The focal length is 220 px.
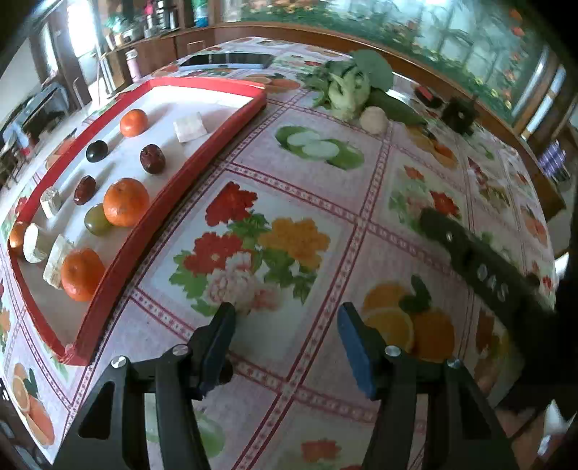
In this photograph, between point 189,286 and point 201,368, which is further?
point 189,286

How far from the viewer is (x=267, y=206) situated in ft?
0.515

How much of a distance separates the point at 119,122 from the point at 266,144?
22.0 centimetres

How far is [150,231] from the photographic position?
4.94 inches

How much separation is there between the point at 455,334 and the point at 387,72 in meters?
0.360

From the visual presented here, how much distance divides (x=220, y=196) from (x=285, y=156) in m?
0.067

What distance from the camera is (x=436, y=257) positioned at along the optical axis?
152 mm

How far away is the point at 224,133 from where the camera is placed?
154mm

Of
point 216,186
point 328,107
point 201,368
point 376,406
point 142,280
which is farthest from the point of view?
point 328,107

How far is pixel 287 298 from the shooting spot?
13.1 centimetres

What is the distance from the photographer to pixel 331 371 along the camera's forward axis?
114 millimetres

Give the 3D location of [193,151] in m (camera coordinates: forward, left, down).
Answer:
(0.175, 0.084, -0.088)

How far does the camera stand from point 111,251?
0.423 ft

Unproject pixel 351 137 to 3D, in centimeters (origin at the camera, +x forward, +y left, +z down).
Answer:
(20.2, -6.8, -11.6)

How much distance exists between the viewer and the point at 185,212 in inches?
5.92

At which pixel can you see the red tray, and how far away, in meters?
(152,213), 0.119 meters

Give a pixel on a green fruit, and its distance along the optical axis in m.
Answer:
[96, 219], 0.121 m

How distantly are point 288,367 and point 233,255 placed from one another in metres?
0.077

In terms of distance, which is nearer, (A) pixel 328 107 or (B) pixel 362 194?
(B) pixel 362 194
